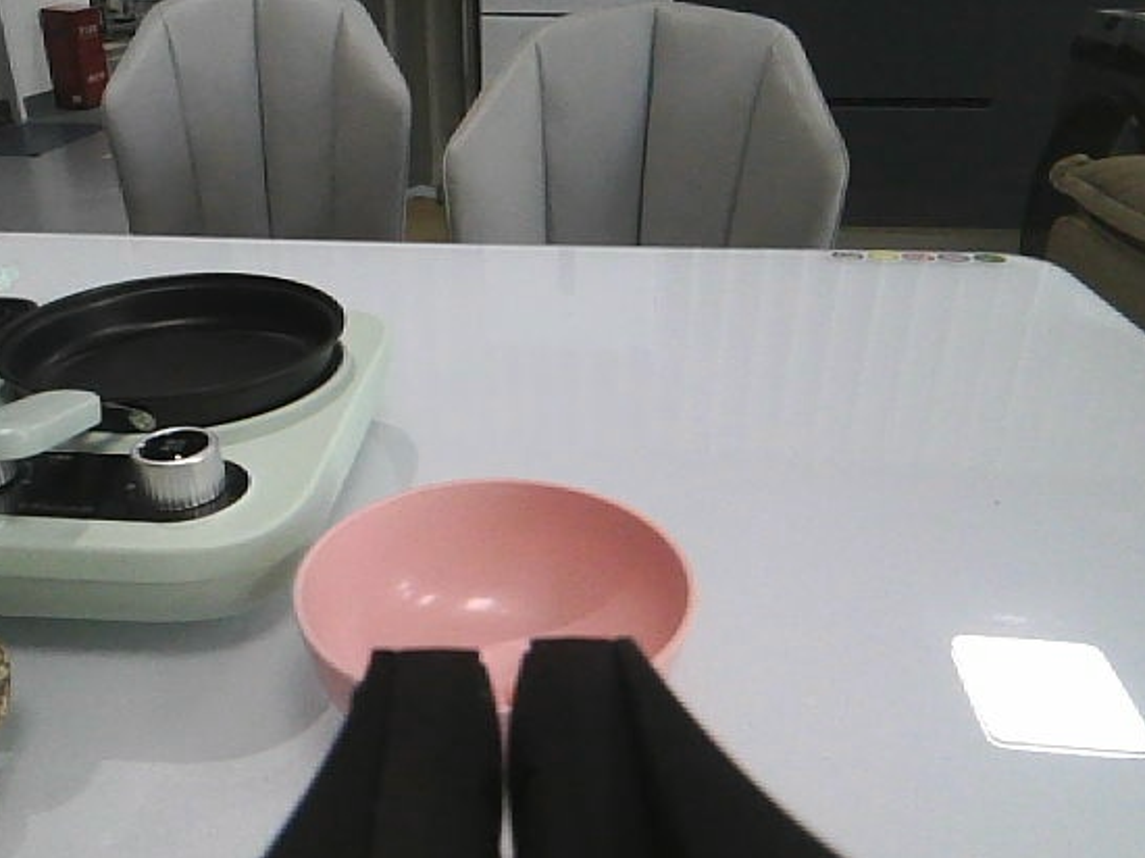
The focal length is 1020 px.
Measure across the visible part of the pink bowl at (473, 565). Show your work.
Real size ≈ 13.0 cm
Edge pixels: (294, 595), (692, 595)
Size in pixels = 692 - 294 = 398 px
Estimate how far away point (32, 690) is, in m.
0.38
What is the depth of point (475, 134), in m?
1.24
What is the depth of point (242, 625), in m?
0.41
